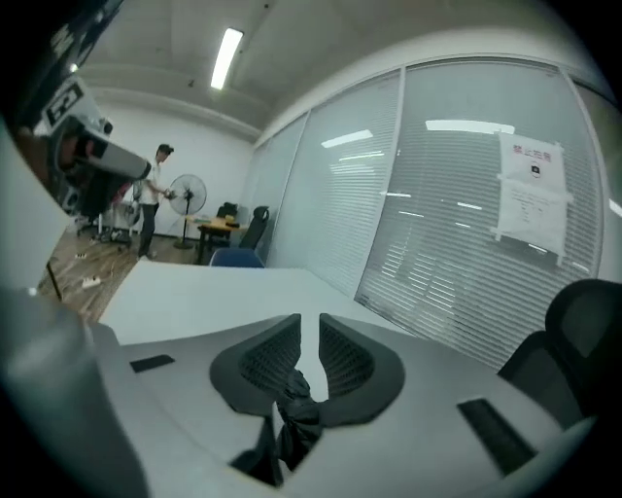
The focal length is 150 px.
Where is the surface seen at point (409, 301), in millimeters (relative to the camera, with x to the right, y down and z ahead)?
(416, 232, 551)

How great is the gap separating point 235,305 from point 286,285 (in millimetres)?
314

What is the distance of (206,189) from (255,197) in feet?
4.766

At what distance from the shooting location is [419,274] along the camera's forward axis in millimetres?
535

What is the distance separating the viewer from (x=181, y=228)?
2444 millimetres

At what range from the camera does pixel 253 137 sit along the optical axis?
279.7 centimetres

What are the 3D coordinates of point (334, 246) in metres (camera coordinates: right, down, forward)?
(0.132, -0.005, 0.898)

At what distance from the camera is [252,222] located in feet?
5.649

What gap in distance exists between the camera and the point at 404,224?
23.64 inches

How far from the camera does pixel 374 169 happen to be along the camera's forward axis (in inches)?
28.59

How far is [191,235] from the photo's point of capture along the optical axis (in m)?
2.619

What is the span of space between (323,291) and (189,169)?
3.499m

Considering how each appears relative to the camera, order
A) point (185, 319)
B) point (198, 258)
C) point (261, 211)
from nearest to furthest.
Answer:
point (185, 319), point (261, 211), point (198, 258)

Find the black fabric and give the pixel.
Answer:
(297, 413)

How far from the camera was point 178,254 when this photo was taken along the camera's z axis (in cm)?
214.2

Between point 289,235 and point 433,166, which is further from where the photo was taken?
point 289,235

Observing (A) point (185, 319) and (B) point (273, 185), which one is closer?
(A) point (185, 319)

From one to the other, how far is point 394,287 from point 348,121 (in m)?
1.163
